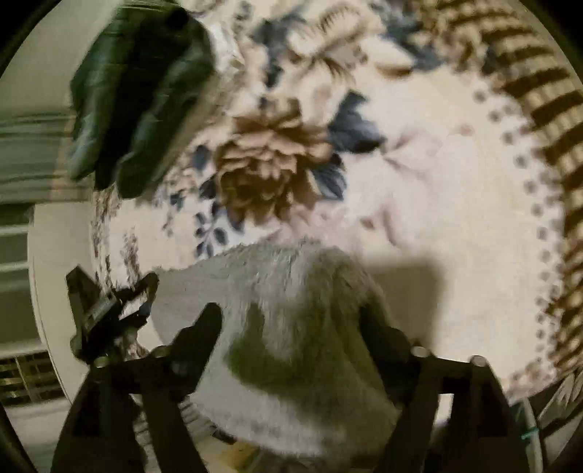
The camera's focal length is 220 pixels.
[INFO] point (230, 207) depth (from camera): 16.5 centimeters
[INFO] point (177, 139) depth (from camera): 21.5 centimeters
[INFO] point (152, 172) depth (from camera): 24.8 centimeters
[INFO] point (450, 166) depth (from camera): 8.0 centimeters
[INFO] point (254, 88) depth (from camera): 14.3 centimeters
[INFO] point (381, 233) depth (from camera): 10.4 centimeters
